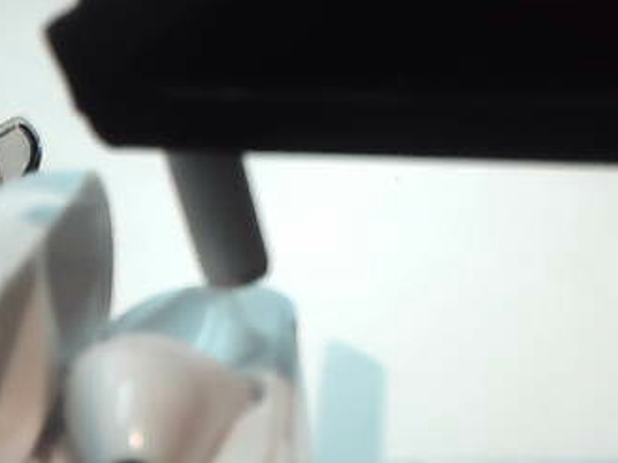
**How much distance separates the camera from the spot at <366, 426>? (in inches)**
10.0 in

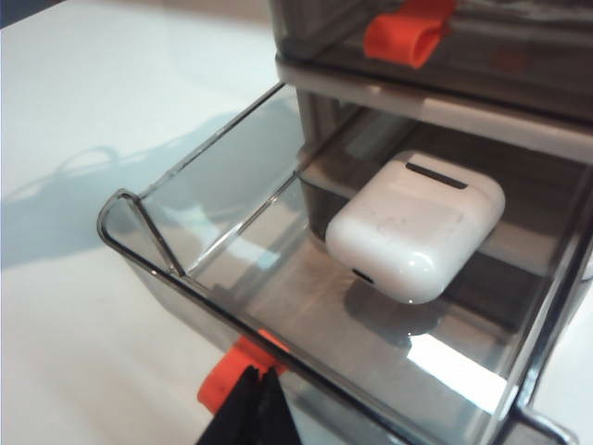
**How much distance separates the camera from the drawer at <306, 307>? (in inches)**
8.2 in

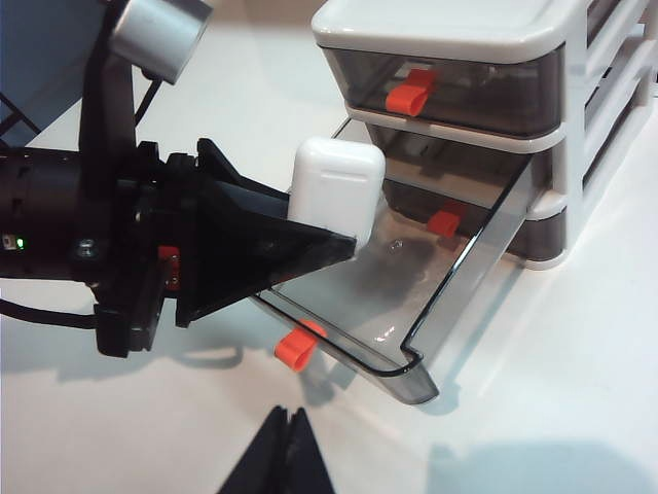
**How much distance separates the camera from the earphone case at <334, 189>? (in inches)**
8.4 in

